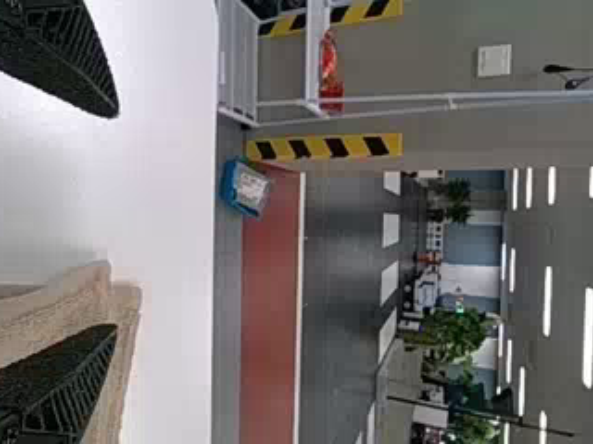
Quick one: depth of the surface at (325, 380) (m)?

Somewhere near 3.73 m.

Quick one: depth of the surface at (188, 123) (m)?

Somewhere near 0.36 m.

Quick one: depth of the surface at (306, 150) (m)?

Somewhere near 2.00 m.

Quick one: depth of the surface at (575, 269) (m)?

Somewhere near 5.97 m.

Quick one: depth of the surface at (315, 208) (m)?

Somewhere near 3.34 m.

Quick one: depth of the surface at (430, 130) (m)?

Somewhere near 1.76 m.

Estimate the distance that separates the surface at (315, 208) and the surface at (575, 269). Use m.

Roughly 4.76 m in a straight line.

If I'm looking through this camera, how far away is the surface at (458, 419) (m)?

It's 12.02 m away.

